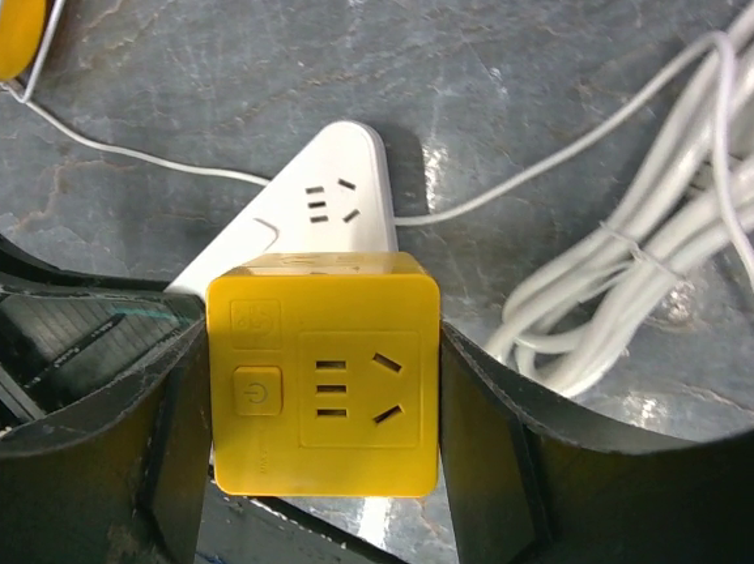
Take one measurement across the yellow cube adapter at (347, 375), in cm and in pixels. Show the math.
Actual span ~ 5.7 cm
Opposite edges: (211, 375), (438, 375)
Apparent span = 438 - 211 = 227 px
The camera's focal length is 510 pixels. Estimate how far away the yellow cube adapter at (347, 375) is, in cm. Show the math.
Distance from the camera = focal length * actual span / apparent span = 510 * 5.7 / 227 = 12.8 cm
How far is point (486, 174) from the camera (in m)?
0.227
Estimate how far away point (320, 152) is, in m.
0.218
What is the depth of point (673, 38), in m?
0.188
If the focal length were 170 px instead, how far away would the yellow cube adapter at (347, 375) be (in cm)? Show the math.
Distance from the camera = focal length * actual span / apparent span = 170 * 5.7 / 227 = 4.3 cm
